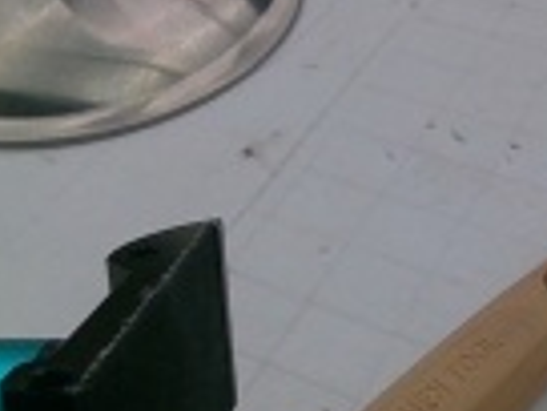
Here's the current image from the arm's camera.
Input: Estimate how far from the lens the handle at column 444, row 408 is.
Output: 166 millimeters, roughly.
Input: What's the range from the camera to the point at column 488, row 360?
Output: About 172 millimeters from the camera.
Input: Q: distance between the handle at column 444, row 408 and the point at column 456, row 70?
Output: Somewhere around 132 millimeters.
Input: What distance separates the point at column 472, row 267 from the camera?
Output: 211 millimeters, roughly.
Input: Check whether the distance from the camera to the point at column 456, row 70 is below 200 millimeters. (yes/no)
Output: No.
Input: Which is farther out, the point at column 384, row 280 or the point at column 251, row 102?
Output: Farther: the point at column 251, row 102
